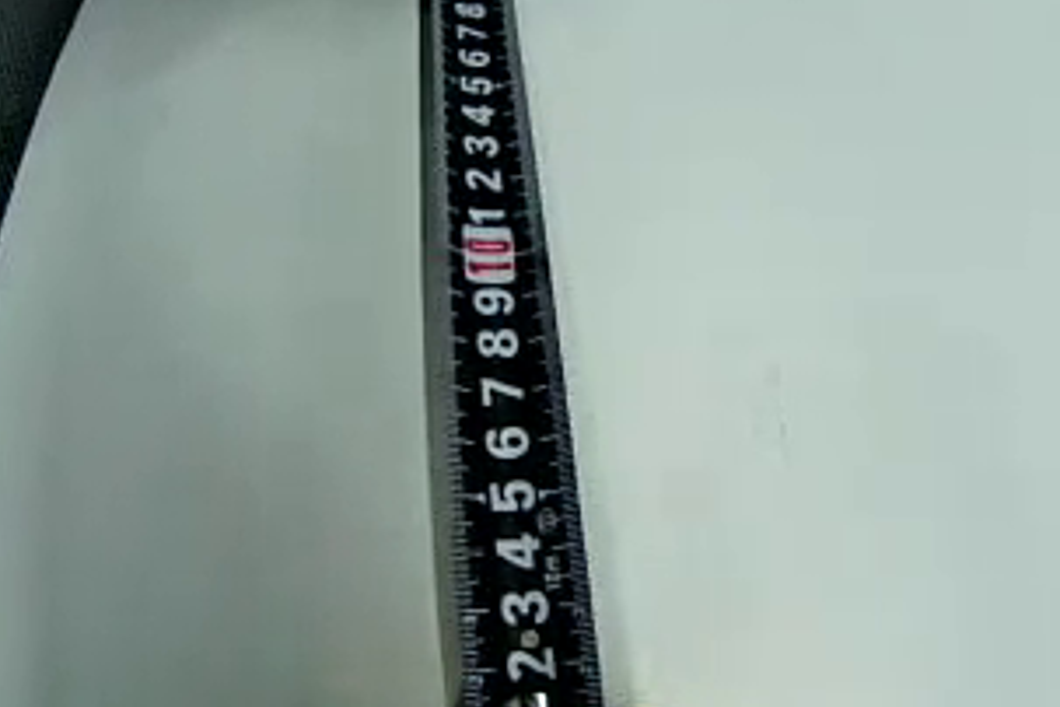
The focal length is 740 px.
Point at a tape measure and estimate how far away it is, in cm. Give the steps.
Pixel: (509, 509)
Edges: (430, 358), (555, 343)
Apparent span = √((555 − 430)² + (358 − 343)²) = 126 px
True span ≈ 2.4 cm
Distance = focal length × true span ÷ apparent span = 740 × 2.4 ÷ 126 = 14.1 cm
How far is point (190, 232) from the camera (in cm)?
16.8
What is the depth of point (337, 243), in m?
0.16
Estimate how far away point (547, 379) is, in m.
0.14
